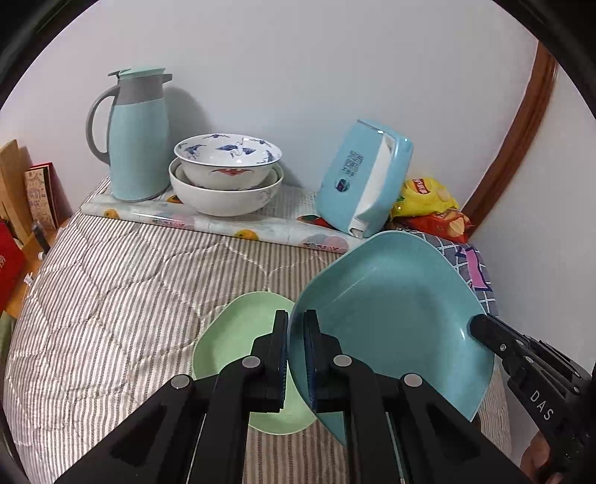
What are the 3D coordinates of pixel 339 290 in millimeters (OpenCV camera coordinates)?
(28, 19, 139)

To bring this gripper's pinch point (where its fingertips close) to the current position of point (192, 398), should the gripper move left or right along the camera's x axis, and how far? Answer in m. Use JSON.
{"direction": "left", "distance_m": 0.033}

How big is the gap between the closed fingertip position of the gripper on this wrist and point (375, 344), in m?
0.056

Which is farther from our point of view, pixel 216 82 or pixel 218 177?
pixel 216 82

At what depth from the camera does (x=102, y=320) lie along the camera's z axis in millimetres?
206

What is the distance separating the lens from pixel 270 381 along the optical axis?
2.80 inches

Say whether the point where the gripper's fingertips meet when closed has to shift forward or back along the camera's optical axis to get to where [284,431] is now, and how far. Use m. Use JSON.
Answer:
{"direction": "forward", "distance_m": 0.043}

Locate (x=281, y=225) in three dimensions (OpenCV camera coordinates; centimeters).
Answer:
(-2.0, -5.4, 36.1)

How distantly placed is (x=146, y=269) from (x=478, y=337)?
378 mm

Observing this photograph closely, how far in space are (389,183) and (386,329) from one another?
0.218 m

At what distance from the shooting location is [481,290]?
37.2 centimetres

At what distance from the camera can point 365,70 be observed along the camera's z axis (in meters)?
0.311

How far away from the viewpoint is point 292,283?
324 millimetres

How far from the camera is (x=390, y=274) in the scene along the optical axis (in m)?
0.153

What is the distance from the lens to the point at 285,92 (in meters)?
0.348

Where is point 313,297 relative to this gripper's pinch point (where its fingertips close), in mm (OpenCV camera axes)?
(11, -14, -6)

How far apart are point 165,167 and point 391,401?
0.450 metres

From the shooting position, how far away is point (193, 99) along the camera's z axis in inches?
13.16

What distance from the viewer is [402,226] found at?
0.467 metres

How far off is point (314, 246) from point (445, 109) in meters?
0.448

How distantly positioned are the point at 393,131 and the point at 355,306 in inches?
10.89

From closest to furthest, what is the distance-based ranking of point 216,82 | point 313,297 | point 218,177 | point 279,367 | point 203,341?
point 279,367 → point 313,297 → point 203,341 → point 218,177 → point 216,82

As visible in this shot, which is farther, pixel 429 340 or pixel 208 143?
pixel 208 143

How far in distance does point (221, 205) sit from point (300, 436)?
0.308 metres

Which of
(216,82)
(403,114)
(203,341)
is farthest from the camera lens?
(403,114)

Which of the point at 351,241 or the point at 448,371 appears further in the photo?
the point at 351,241

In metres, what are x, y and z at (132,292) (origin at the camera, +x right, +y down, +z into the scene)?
(-0.212, 0.044, 0.244)
